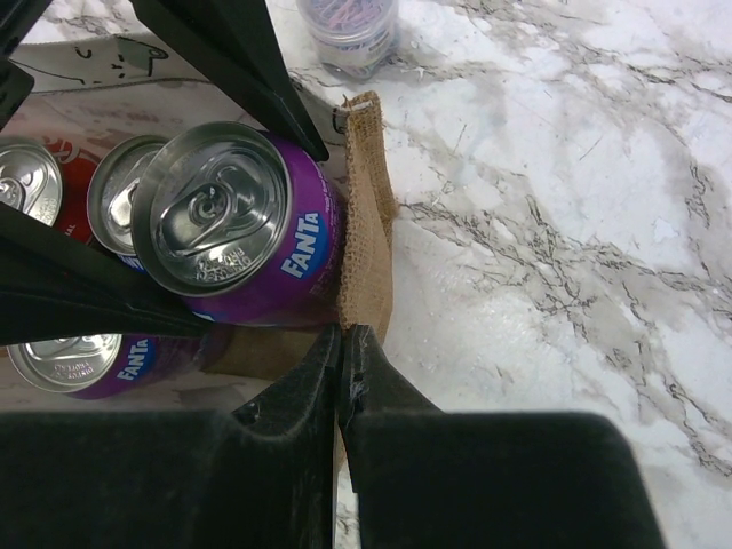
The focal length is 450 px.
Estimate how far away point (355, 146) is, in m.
0.149
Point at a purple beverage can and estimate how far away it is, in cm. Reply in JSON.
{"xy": [89, 366], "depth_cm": 19.0}
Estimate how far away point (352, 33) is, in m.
0.257
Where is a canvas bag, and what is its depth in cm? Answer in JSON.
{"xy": [108, 90], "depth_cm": 18.3}
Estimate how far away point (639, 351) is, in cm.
27.8
